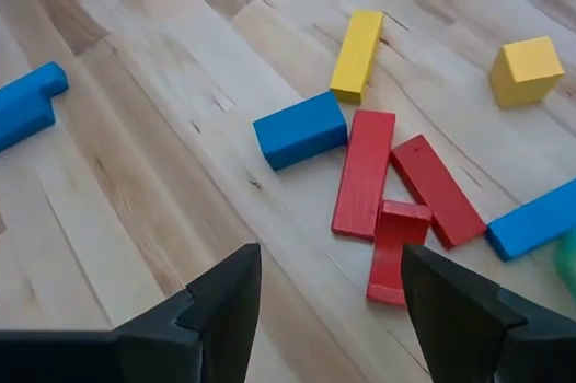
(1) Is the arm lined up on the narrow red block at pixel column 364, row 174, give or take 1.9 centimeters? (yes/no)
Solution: No
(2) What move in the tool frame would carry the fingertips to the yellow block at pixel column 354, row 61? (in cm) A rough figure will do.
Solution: right: 3, up: 6 and forward: 19
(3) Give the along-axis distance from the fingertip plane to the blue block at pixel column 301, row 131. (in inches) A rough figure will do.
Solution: 6
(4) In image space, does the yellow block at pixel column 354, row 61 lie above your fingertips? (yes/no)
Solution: Yes
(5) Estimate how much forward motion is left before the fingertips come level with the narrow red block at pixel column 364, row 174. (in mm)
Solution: 135
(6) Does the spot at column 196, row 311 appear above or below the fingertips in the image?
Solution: Below
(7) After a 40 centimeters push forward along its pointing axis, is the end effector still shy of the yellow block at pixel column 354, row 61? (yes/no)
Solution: No
